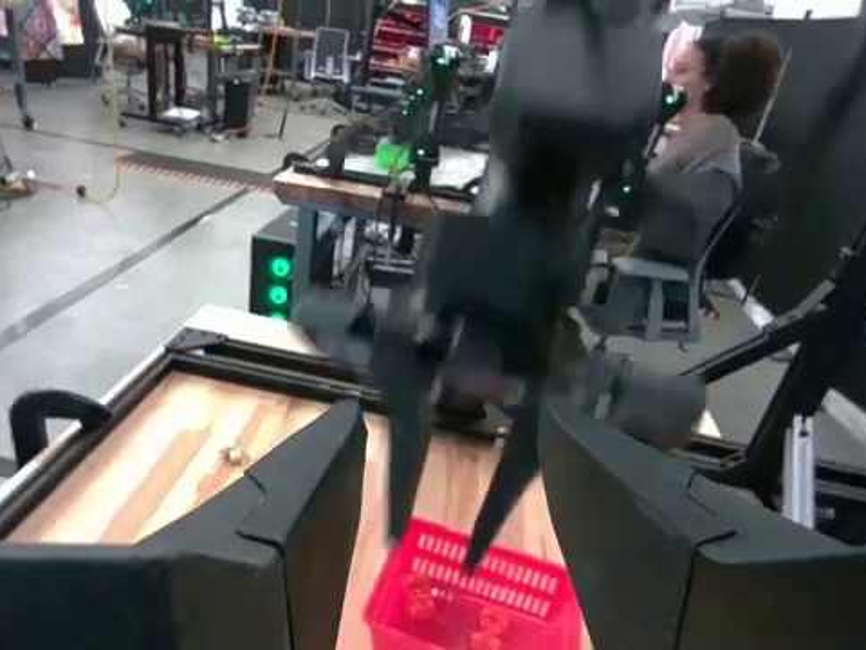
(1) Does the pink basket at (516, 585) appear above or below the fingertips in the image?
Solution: Below.
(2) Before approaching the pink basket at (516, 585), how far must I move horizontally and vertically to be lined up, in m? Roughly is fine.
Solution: 0.08m right; 0.31m down.
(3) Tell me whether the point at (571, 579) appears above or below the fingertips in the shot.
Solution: Below.
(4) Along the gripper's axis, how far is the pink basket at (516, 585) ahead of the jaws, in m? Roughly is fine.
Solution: Approximately 0.29m.
